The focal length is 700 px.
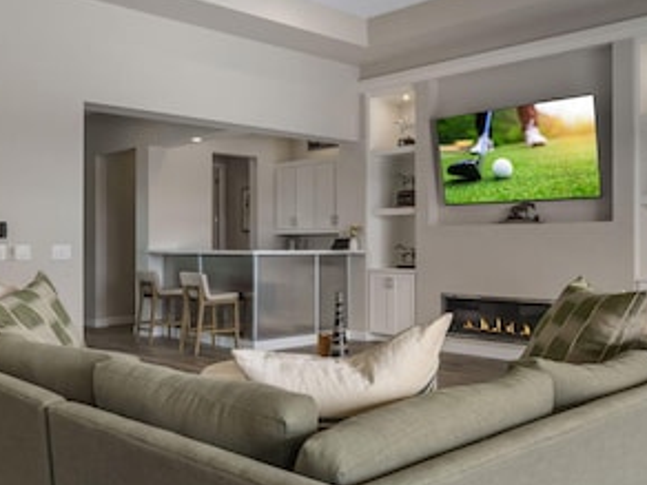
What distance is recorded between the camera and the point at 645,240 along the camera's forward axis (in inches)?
241

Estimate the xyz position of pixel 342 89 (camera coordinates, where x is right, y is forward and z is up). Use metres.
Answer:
(0.18, 7.73, 1.69)

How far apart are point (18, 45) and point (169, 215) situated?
4.22 metres

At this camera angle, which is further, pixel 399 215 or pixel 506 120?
pixel 399 215

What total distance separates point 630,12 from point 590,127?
97 centimetres

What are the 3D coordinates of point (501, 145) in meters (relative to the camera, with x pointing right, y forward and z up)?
(1.67, 6.89, 0.94)

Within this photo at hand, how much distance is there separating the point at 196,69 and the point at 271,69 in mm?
952

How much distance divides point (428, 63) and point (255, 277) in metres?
2.85

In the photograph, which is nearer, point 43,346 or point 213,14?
point 43,346

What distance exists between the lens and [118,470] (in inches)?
58.1

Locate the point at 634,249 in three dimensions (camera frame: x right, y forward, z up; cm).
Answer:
(251, 602, -5)

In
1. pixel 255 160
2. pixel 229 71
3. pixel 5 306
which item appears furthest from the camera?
pixel 255 160

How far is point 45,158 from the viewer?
5.19 m

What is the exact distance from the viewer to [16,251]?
5016mm

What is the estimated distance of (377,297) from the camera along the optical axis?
7.93 meters

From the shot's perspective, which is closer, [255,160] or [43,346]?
[43,346]

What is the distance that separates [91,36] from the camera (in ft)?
17.9

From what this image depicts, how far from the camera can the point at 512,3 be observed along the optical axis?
20.0ft

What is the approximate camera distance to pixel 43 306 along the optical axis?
10.5 ft

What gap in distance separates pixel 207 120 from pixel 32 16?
180 centimetres

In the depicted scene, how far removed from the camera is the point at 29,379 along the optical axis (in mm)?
2022

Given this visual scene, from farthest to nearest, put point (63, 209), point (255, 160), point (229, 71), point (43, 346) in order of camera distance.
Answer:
point (255, 160) > point (229, 71) > point (63, 209) > point (43, 346)

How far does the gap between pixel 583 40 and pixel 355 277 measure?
11.0 ft
